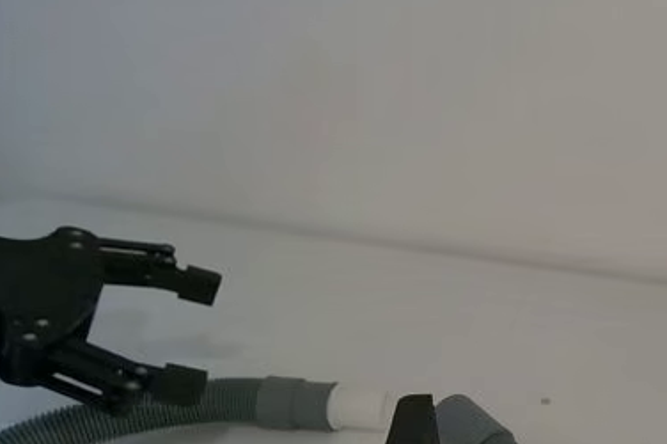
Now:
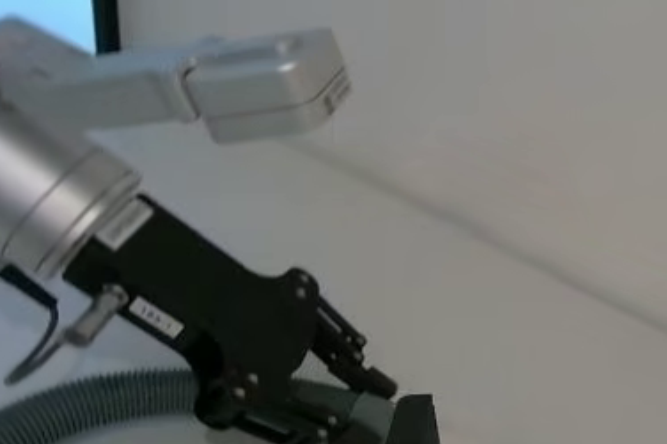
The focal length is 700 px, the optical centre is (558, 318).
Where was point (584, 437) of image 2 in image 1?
[478, 369]
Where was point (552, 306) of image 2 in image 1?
[427, 274]
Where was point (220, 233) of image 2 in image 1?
hidden
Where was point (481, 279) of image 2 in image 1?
[355, 270]
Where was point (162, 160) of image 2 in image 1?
hidden
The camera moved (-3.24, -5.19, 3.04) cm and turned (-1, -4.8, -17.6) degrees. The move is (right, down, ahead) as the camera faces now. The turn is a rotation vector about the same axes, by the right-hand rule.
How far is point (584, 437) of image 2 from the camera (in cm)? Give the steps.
Match in image 1: (478, 369)
Lens distortion: small
With the camera's turn undone = (478, 369) rotated by (1, 4.8, 17.6) degrees = (526, 339)
Disparity in y = 339 - 437 = -98 px
Pixels from centre = 339 - 318 = 21 px
Depth = (focal length · move down - pixels from centre · move ahead) / disparity = (700 · (-5.19) - 21 · 3.04) / (-98) = (-3633 - 63.84) / (-98) = -3696.84 / (-98) = 37.7 cm
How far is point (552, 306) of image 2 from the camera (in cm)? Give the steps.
Match in image 1: (427, 274)
Lens distortion: small
With the camera's turn undone = (427, 274) rotated by (1, 4.8, 17.6) degrees = (507, 234)
Disparity in y = 234 - 306 = -72 px
Pixels from centre = 234 - 318 = -84 px
Depth = (focal length · move down - pixels from centre · move ahead) / disparity = (700 · (-5.19) - (-84) · 3.04) / (-72) = (-3633 - (-255.36)) / (-72) = -3377.64 / (-72) = 46.9 cm
